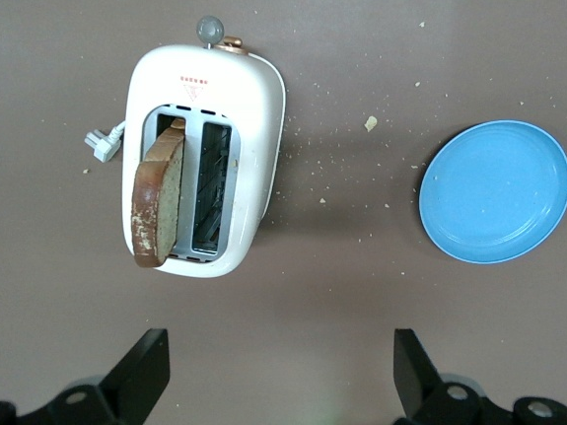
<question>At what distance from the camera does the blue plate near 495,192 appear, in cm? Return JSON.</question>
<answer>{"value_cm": 51.8}</answer>
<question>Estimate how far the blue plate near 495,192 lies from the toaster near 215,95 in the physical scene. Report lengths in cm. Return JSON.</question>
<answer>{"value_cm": 39.5}</answer>
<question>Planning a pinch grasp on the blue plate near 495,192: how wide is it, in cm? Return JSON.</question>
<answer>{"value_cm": 19.9}</answer>
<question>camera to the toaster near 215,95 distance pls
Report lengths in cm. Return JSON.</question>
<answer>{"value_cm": 32.7}</answer>
